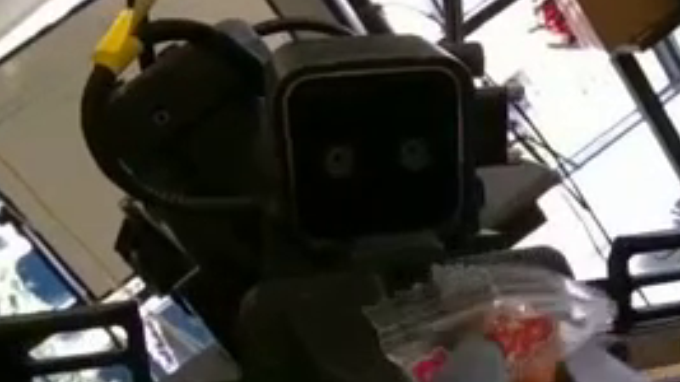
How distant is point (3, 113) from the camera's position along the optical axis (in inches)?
125.63

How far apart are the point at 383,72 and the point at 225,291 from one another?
0.325 ft

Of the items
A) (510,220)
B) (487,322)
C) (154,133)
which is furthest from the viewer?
(510,220)

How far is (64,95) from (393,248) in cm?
318.9

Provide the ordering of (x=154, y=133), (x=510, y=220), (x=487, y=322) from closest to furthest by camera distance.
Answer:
(x=487, y=322), (x=154, y=133), (x=510, y=220)

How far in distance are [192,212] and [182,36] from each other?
54 mm

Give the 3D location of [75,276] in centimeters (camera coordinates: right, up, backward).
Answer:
(-98.7, -32.9, -329.5)

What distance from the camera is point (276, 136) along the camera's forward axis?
8.05 inches

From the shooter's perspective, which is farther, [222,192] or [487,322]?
[222,192]

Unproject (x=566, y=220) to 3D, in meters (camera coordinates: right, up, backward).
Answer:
(0.914, -0.117, -3.227)

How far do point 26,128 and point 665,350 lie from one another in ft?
10.650

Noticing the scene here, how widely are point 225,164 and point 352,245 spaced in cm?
6.6

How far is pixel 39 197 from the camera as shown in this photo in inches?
126.51

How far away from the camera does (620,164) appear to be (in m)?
3.497

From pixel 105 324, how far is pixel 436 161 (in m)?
0.086

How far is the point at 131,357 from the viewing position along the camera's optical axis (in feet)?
0.619

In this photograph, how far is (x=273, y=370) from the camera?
0.167m

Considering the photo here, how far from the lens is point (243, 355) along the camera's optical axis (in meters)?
0.170

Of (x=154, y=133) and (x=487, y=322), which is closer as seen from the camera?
(x=487, y=322)

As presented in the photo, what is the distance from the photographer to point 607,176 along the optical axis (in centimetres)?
344.6

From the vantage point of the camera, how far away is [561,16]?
8.695 feet

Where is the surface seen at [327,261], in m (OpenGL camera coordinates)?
(-0.002, -0.018, -0.212)

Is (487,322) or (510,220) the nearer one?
(487,322)
